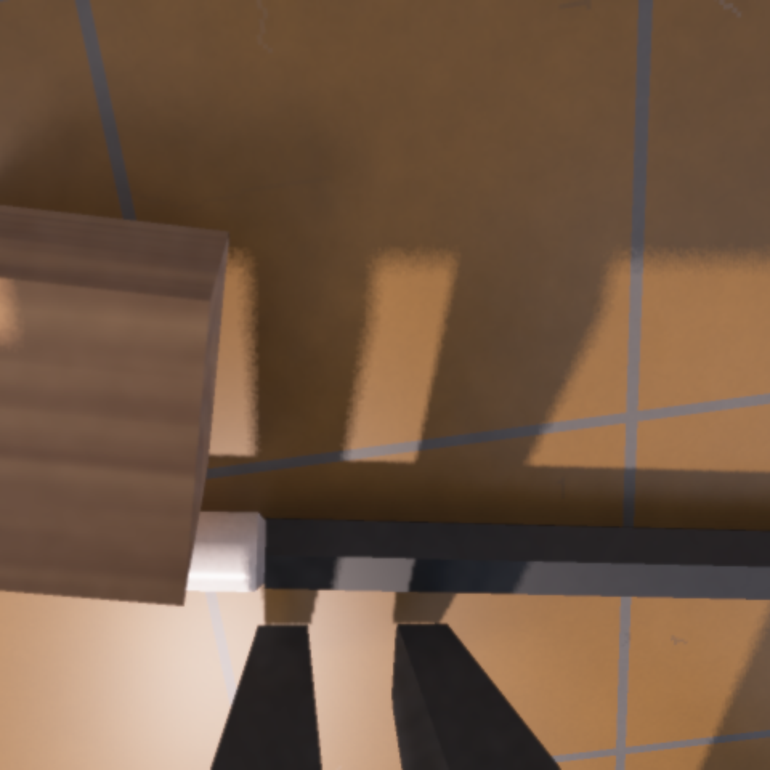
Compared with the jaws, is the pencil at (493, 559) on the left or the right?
Right, that's it.
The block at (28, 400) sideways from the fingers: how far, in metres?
Estimate: 0.03m left.
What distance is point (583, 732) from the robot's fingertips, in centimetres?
Close to 4cm.
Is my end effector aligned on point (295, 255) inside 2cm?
No
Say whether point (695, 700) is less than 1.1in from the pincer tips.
No
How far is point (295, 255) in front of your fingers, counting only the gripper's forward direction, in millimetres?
Roughly 5mm ahead of the tips.
